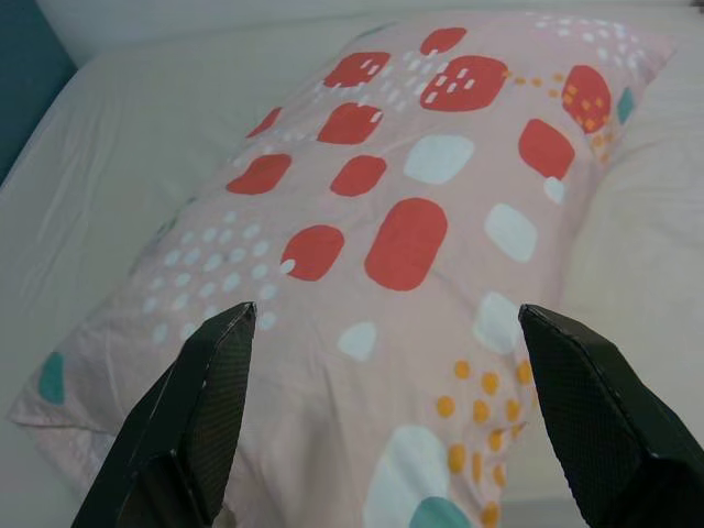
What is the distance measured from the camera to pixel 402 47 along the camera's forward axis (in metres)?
0.458

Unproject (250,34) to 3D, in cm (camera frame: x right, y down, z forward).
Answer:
(-21.1, -43.4, 85.6)

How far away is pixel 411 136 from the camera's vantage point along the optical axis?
1.224ft

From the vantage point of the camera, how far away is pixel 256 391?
289mm

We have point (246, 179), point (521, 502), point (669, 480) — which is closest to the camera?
point (669, 480)

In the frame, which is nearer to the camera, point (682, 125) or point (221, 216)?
point (221, 216)

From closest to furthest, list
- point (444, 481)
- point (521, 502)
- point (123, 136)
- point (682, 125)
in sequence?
point (444, 481) < point (521, 502) < point (682, 125) < point (123, 136)

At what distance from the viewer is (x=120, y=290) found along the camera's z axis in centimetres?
37.2

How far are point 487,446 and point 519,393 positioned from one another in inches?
1.64

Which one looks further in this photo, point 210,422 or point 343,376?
point 343,376

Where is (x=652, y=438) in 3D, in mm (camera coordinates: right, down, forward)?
(44, 27, 67)

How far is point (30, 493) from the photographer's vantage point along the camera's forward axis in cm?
38.9

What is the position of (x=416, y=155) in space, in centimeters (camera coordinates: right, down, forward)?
(4.7, -8.3, 35.9)

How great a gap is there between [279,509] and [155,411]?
0.781 feet

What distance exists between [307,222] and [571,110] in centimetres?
24.8

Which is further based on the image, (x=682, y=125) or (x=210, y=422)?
(x=682, y=125)

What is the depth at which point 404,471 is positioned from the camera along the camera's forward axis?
26.5 cm

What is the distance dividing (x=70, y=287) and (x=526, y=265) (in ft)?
1.726

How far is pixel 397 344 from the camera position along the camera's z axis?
0.940 ft

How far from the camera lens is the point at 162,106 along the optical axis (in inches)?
30.08

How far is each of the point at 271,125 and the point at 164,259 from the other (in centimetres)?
17.8

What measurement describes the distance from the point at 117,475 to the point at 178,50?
0.958 metres

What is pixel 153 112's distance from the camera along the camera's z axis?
2.485ft
